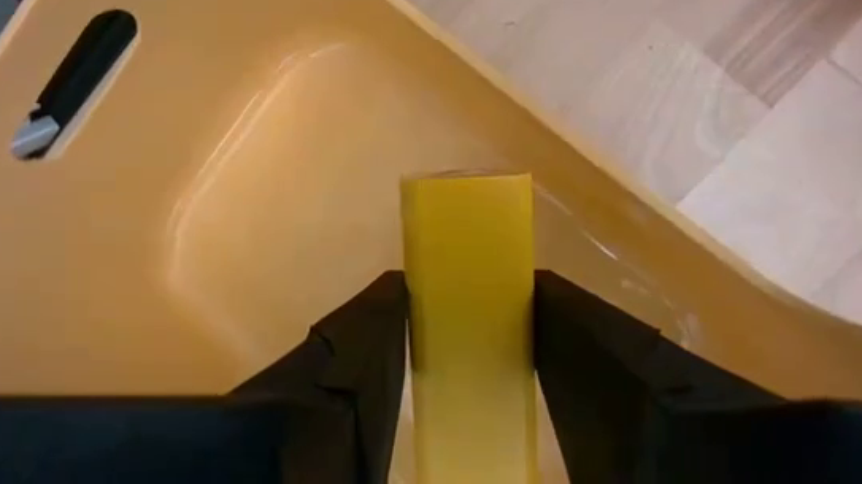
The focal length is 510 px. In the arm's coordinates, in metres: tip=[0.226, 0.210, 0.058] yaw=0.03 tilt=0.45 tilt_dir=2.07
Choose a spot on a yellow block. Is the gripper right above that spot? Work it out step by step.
Yellow block: pixel (465, 278)
Where the gripper would land: (474, 288)
Gap right in the picture ≈ 0.000 m
Gap up in the picture ≈ 0.004 m
Picture right, in the arm's axes = (cos(yaw), sin(yaw)) = (cos(0.03), sin(0.03)) = (1.000, 0.030)
Picture up, in the arm's axes = (-sin(yaw), cos(yaw)) = (-0.030, 1.000)
Move = gap right × picture right + gap up × picture up = 0.000 × (1.000, 0.030) + 0.004 × (-0.030, 1.000) = (0.000, 0.004) m
New position = tip + move = (0.226, 0.210) + (0.000, 0.004) = (0.226, 0.214) m
Distance to move = √(0.000² + 0.004²) = 0.004 m
Lined up (within 0.02 m)? 0.004 < 0.02, so yes
